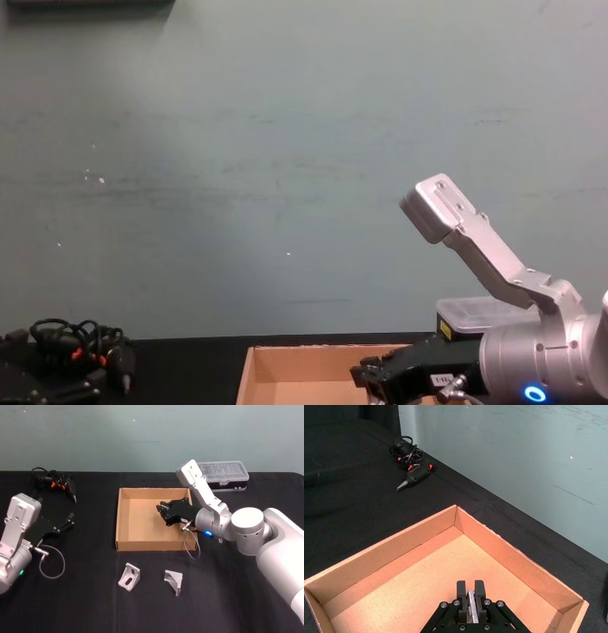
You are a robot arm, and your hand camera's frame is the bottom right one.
- point-to-point distance the point at (547,443)–the small silver angle iron at (469,600) (mm): 527
- viewer distance to the small silver angle iron at (469,600) (mm): 144
- camera proximity the point at (340,414) vs the point at (401,445): point at (401,445)
- the point at (519,610) z distance from camera (mm): 215
- farther object (the point at (514,604) | the point at (547,443)): point at (547,443)
